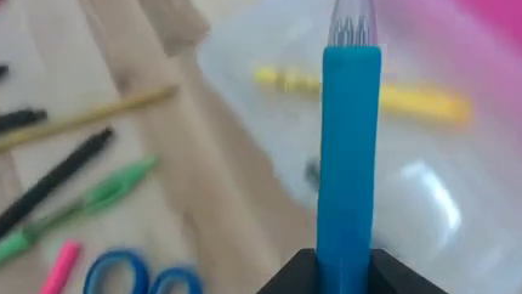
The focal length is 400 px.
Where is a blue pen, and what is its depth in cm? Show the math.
Position in the image: (345, 158)
Edge pixels: (318, 193), (374, 195)
Size in the image = √((374 - 318)² + (195 - 193)²) = 56 px
True size ≈ 1.3 cm
Depth = focal length × true size / size in the image = 400 × 1.3 / 56 = 9.3 cm
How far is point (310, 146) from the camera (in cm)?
24.7
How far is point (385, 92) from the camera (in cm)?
24.4
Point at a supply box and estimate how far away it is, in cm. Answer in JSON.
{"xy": [518, 207], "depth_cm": 21.6}
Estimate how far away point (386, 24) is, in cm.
26.0
